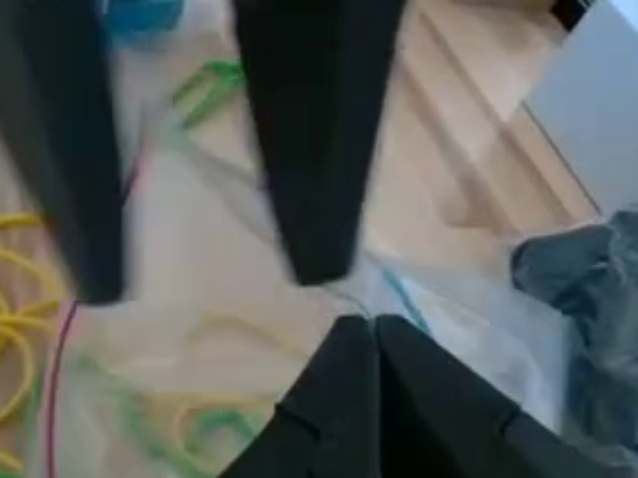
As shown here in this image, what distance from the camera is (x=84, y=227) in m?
0.09

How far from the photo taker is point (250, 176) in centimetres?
30.9

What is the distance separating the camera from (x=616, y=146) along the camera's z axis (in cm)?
39.1

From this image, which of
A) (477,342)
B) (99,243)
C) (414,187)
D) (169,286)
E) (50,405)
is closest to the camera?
(99,243)

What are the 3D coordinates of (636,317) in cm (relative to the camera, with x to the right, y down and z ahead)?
(11.4, 2.8, 26.5)

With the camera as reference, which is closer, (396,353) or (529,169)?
(396,353)

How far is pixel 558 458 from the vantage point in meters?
0.07

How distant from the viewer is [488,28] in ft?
1.66

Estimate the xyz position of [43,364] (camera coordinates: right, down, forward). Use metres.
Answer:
(-0.083, 0.038, 0.218)

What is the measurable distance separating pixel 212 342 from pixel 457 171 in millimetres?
179

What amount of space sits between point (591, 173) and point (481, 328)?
15.2 cm

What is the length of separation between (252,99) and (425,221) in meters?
0.22

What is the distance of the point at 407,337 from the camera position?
9.5cm

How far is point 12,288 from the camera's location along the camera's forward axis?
23.0 cm

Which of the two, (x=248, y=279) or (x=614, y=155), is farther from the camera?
(x=614, y=155)

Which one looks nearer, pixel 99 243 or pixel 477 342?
pixel 99 243

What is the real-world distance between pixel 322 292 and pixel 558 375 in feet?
0.30

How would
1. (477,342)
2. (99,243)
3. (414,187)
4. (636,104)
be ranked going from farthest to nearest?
1. (636,104)
2. (414,187)
3. (477,342)
4. (99,243)

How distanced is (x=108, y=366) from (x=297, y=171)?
5.50 inches

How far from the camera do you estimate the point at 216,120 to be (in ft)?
1.07

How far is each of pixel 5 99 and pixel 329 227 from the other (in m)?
0.05

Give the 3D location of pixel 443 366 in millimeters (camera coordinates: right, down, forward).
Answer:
(15, 15, 86)

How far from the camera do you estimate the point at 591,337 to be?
0.858ft
